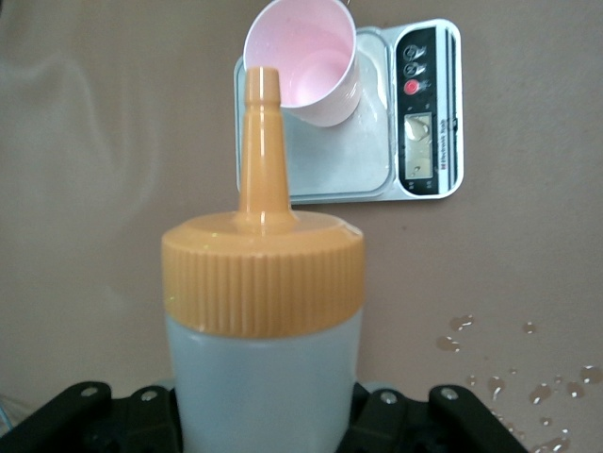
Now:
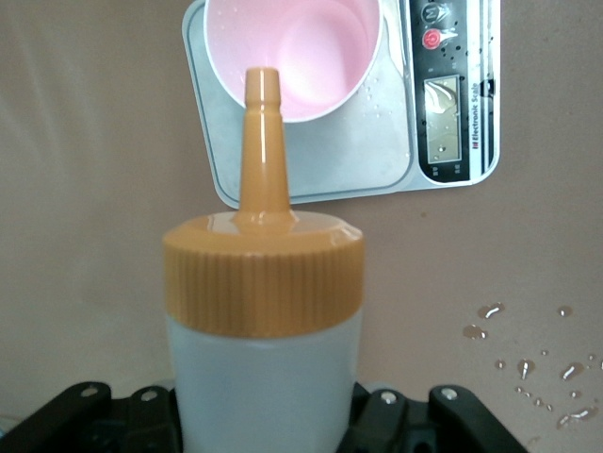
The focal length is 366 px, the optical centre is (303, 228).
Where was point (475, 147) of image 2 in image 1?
[443, 168]
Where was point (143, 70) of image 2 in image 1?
[201, 102]
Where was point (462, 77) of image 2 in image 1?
[433, 115]
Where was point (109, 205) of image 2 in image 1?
[151, 203]
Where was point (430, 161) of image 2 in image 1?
[407, 177]
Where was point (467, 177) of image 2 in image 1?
[437, 192]
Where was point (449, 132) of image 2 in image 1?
[423, 155]
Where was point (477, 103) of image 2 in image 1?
[444, 134]
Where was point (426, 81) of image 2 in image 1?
[406, 116]
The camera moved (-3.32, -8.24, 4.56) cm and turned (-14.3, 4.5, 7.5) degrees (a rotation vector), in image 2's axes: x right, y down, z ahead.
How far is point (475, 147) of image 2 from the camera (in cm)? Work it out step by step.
Same point in image 1: (443, 168)
Lens distortion: small
Without the rotation = (443, 168) rotated by (14.3, -4.5, -7.5) degrees = (405, 54)
Parallax in y = 54 - 147 = -93 px
Pixels from centre = 54 - 228 = -174 px
Depth = (focal length * move down - pixels from centre * move ahead) / parallax = (366 * (-8.24) - (-174) * 4.56) / (-93) = (-3015.84 - (-793.44)) / (-93) = -2222.4 / (-93) = 23.9 cm
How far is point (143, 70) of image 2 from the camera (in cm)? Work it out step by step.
Same point in image 1: (201, 102)
Lens distortion: small
Without the rotation = (201, 102) rotated by (14.3, -4.5, -7.5) degrees = (129, 2)
Parallax in y = 2 - 70 = -68 px
Pixels from centre = 2 - 228 = -226 px
Depth = (focal length * move down - pixels from centre * move ahead) / parallax = (366 * (-8.24) - (-226) * 4.56) / (-68) = (-3015.84 - (-1030.56)) / (-68) = -1985.28 / (-68) = 29.2 cm
